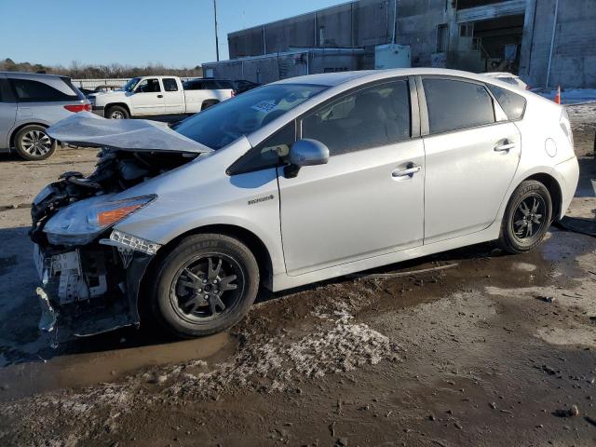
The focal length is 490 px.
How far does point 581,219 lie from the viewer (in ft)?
19.1

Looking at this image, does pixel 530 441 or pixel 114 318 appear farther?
pixel 114 318

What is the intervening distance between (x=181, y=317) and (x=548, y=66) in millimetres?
29862

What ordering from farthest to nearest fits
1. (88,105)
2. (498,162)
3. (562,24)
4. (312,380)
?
1. (562,24)
2. (88,105)
3. (498,162)
4. (312,380)

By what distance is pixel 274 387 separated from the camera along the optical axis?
2.85 metres

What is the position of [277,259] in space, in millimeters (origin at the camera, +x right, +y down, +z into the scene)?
(-141, 253, 3449)

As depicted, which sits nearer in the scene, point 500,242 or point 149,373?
point 149,373

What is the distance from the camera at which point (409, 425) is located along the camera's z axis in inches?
101

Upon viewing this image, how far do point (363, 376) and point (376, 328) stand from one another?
0.59 meters

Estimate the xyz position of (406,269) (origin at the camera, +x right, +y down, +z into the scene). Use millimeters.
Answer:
(988, 420, 4461)

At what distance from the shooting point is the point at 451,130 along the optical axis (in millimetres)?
4016

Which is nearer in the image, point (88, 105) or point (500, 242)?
point (500, 242)

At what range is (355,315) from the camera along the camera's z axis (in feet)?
12.0

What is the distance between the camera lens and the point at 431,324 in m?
3.55

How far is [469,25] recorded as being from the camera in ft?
112

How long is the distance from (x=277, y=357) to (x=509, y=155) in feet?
8.82

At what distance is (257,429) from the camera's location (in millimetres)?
2525

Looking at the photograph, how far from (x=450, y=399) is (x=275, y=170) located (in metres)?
1.79

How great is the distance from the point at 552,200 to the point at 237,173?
10.6 feet

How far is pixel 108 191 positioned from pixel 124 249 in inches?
25.4

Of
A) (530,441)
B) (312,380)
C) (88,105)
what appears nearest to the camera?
(530,441)

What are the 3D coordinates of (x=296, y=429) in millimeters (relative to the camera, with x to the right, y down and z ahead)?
(-7, 1064, 2525)

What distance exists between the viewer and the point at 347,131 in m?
3.65
